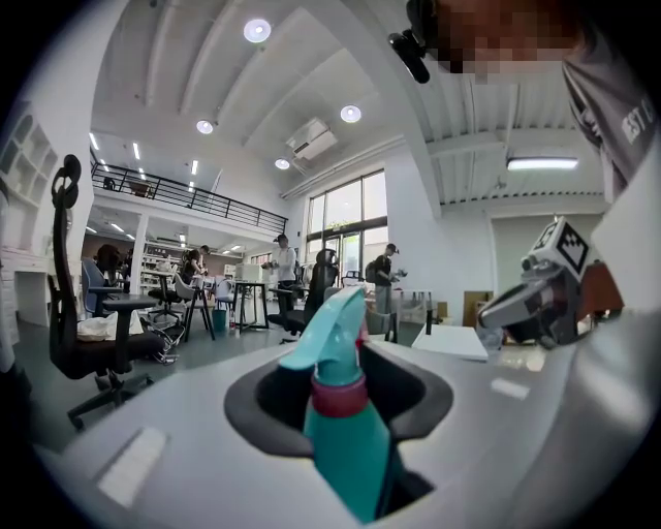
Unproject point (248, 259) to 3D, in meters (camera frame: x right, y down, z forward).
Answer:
(-4.808, -0.275, 8.187)

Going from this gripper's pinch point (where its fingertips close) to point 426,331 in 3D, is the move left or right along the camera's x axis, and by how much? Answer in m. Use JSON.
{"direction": "right", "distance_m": 0.646}

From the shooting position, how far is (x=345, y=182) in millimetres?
4994

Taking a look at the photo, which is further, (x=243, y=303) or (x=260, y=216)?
(x=260, y=216)

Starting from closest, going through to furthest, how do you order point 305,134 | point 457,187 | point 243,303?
1. point 243,303
2. point 457,187
3. point 305,134

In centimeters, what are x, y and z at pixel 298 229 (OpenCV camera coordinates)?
(-132.3, -134.2, 584.2)

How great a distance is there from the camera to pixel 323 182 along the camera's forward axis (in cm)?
521.8

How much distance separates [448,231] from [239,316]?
14.857 feet

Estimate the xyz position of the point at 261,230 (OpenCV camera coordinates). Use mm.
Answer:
(-2667, -1262, 5448)

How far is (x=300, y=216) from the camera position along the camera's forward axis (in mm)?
5917

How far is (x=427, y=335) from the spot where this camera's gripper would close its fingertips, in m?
1.11

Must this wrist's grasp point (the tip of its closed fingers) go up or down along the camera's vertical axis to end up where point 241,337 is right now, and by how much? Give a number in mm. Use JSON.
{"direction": "down", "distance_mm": 884}

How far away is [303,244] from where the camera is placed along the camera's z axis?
18.717 feet

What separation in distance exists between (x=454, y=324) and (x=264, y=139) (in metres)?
7.75

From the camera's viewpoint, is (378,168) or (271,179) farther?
(271,179)

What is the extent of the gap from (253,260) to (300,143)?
6451mm

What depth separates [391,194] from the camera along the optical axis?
3.73 meters

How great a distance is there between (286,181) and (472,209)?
268.12 inches

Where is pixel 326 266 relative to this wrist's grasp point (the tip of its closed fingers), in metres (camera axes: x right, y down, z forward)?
(-0.066, -0.041, 1.279)

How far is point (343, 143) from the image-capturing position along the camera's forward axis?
170.65 inches

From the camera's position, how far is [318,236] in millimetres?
5520

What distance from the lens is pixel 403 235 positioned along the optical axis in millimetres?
3494

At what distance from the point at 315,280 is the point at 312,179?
496.3cm

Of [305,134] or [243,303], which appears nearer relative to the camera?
[243,303]

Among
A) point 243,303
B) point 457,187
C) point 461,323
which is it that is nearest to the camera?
point 243,303

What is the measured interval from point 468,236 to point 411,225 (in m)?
1.27

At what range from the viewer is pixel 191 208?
3710mm
